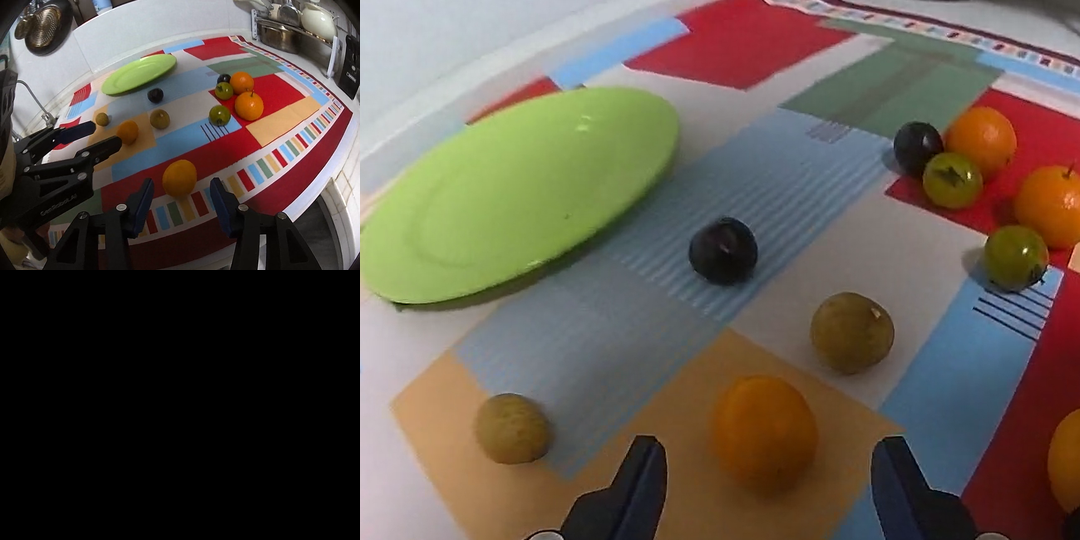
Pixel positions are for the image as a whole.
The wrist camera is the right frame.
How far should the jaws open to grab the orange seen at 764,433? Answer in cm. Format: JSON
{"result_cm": 3.4}
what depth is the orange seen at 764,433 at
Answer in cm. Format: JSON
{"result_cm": 13.8}
